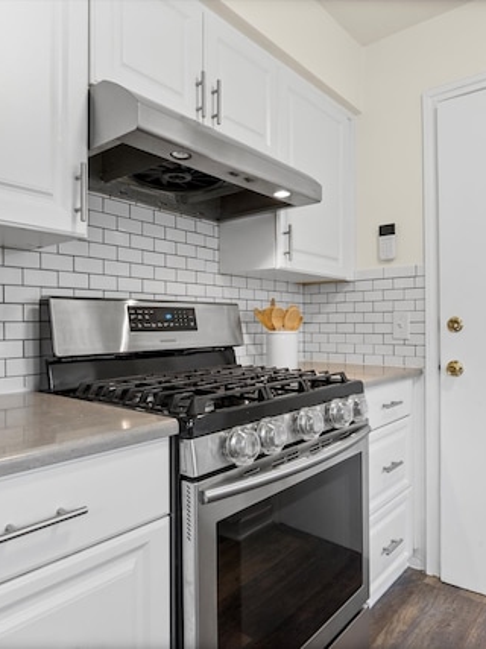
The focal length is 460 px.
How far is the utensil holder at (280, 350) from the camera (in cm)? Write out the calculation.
Edge pixels: (282, 330), (282, 368)
Physical size ≈ 17.1 cm
Size in pixels = 368 − 330 = 38 px
Depth = focal length × physical size / size in pixels = 460 × 17.1 / 38 = 207.0 cm
